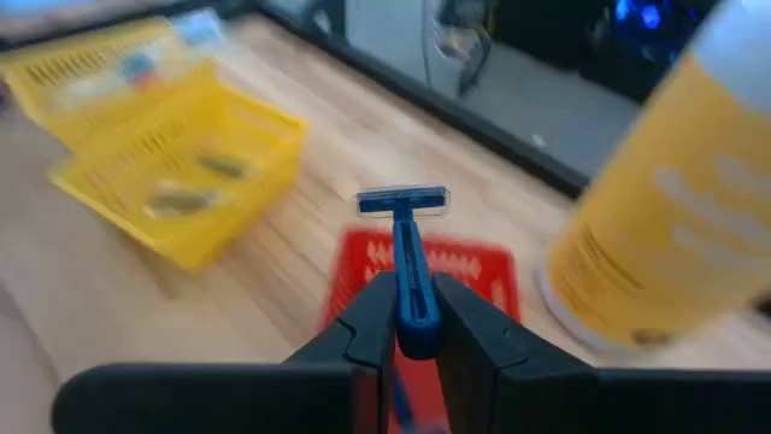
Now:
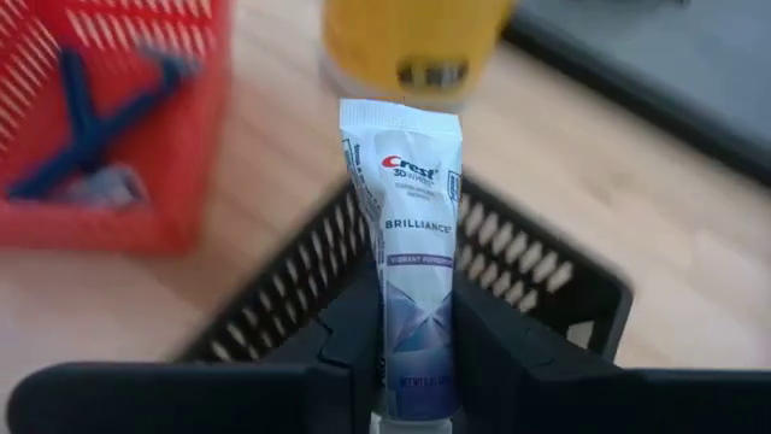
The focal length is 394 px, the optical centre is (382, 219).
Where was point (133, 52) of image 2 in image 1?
hidden
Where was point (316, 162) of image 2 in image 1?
hidden
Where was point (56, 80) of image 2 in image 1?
hidden
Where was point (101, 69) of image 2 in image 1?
hidden
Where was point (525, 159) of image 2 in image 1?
hidden
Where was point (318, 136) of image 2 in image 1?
hidden
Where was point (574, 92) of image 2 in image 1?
out of view
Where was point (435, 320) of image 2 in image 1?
moved
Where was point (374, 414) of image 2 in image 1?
moved
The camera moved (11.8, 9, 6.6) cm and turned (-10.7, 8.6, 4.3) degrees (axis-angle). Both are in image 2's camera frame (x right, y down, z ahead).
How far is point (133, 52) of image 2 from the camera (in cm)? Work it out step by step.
Match in image 1: hidden, so can't triangulate
Estimated depth ≈ 22.4 cm
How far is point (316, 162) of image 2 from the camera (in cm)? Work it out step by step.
Match in image 1: hidden, so can't triangulate
Estimated depth ≈ 22.2 cm
